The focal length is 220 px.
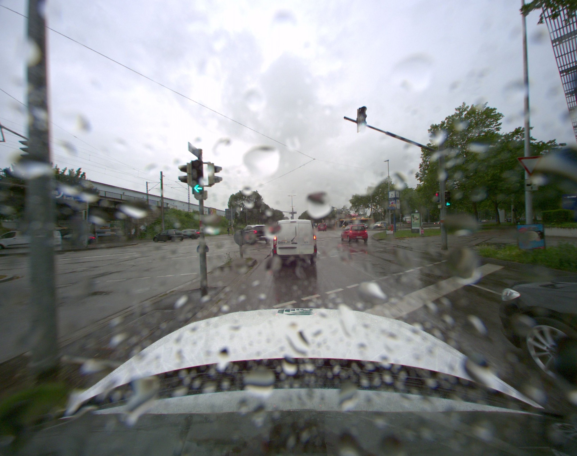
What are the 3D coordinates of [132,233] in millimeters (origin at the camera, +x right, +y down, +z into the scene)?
(-27196, 1129, 36654)

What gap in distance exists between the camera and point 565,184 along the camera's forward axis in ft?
163

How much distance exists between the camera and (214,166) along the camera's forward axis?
219 inches

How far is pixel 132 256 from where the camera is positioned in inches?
505

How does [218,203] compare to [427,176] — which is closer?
[218,203]

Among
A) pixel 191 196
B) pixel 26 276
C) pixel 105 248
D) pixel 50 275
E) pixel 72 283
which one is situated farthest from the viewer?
pixel 105 248

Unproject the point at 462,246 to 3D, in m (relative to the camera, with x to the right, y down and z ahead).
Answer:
(9.37, 1.08, 11.89)

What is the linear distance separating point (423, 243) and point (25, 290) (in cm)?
1706

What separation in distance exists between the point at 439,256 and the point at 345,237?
10.2 m

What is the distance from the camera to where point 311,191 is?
796 centimetres

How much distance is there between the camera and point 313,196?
25.9 feet

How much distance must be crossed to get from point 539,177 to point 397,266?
33.6m

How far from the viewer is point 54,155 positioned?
2183 millimetres

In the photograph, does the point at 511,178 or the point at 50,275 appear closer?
the point at 50,275

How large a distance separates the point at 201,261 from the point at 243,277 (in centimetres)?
154

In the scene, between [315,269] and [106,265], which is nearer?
[315,269]

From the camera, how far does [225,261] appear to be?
8451mm

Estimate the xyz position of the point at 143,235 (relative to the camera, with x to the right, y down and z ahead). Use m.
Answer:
(-26.24, 1.44, 37.87)

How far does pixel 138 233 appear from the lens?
37.8 m

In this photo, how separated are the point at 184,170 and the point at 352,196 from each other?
77.8 meters

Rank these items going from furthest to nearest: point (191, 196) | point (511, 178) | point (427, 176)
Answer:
1. point (427, 176)
2. point (511, 178)
3. point (191, 196)

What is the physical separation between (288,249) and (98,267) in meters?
8.36

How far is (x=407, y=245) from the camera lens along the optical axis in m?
14.3
